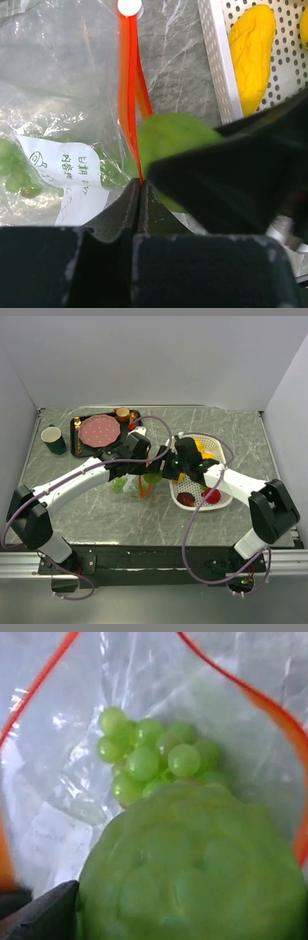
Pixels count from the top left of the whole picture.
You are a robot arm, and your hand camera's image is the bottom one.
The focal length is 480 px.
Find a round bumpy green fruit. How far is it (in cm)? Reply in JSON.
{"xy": [189, 910], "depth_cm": 11.1}
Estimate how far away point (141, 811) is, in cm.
12.9
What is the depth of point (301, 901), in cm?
12.8
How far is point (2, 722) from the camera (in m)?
0.48
